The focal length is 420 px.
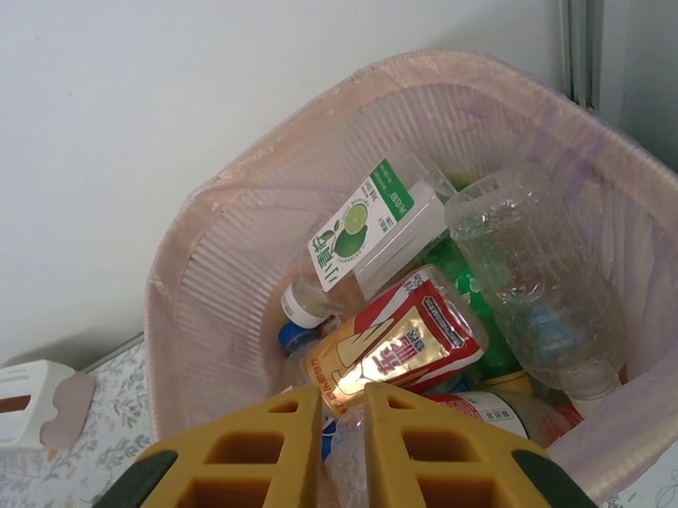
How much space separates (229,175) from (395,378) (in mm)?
169

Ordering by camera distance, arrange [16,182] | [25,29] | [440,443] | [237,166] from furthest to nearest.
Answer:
[16,182]
[25,29]
[237,166]
[440,443]

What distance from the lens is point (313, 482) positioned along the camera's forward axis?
0.071 m

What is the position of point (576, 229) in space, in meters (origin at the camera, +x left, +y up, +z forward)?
(-0.127, 0.013, 0.222)

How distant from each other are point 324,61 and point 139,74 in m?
0.200

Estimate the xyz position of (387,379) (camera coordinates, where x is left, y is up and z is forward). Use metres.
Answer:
(-0.025, -0.068, 0.225)

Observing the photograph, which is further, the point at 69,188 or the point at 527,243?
the point at 69,188

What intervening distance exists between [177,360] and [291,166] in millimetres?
146

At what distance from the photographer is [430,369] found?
221mm

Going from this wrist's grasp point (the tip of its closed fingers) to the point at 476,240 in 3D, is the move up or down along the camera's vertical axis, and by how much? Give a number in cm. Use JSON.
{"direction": "up", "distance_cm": 4.1}

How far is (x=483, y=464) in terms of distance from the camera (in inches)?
2.38

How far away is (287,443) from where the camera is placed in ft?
0.218

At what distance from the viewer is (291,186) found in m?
0.299

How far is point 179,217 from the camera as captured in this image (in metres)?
0.277

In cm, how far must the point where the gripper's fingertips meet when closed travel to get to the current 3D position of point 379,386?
1.1

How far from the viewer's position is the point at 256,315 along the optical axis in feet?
1.080

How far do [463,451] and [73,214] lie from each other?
596 millimetres

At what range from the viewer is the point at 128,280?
2.144 feet

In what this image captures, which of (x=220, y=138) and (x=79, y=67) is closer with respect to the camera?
(x=79, y=67)

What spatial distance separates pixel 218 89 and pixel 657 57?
50.1cm

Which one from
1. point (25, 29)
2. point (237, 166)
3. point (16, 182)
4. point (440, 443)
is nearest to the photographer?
point (440, 443)

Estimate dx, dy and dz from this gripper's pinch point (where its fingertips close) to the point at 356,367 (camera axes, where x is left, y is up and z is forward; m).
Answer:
(-0.008, -0.029, 0.135)

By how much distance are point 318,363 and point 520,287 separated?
12.1cm

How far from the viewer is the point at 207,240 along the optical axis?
0.292 m

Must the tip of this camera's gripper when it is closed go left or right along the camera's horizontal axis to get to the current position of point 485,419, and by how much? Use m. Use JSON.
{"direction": "right", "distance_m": 0.073}

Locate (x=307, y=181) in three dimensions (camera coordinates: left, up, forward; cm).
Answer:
(2.3, 5.2, 30.1)
